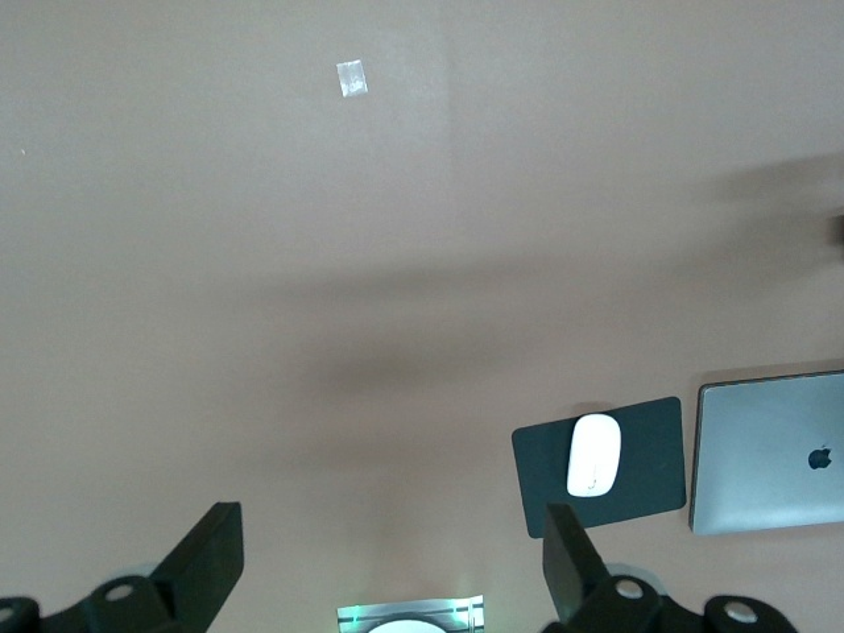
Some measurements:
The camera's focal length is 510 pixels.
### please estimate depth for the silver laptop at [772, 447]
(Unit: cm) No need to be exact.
63 centimeters.

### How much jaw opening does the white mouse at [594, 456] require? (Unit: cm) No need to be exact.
6 centimeters.

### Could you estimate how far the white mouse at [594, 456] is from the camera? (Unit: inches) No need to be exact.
24 inches.

